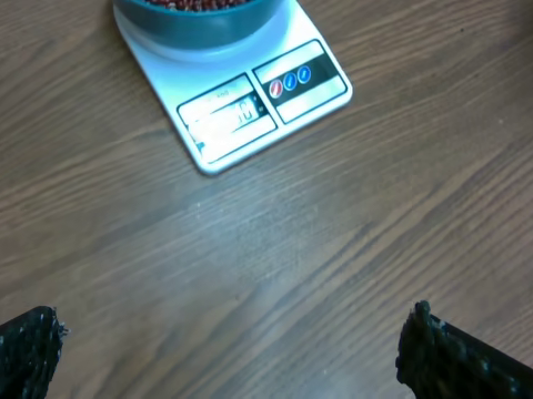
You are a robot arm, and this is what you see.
Input: How much higher or lower than the tool line is the scale at column 243, row 90, as seen by the wrist camera, in cm? Answer in JSON. Count up as positive.
Output: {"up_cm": 2.2}
Input: Find the left/right offset of the scale at column 243, row 90 relative to the tips of the gripper. Measure in cm. Answer in JSON. Use signs: + is right.
Output: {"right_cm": 0.6}
Input: How much further along its pointing direction must the tool tip go to reach the level of the scale at column 243, row 90, in cm? Answer in JSON.
Output: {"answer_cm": 24.2}
